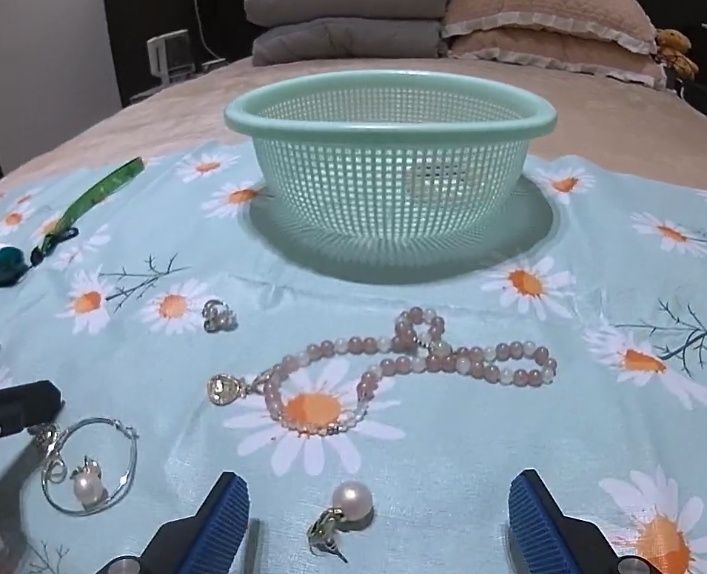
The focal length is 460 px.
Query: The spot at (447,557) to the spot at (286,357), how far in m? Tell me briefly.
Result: Straight line: 0.107 m.
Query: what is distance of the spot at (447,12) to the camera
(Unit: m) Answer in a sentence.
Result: It's 1.223 m away.
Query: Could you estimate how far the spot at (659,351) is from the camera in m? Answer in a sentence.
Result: The camera is 0.178 m from the spot at (659,351).
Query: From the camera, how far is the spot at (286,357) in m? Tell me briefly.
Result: Looks like 0.190 m.
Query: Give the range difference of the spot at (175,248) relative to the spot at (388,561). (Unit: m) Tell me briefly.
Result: by 0.165 m
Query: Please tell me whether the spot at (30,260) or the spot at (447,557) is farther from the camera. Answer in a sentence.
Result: The spot at (30,260) is more distant.
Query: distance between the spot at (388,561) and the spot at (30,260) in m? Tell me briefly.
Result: approx 0.351 m
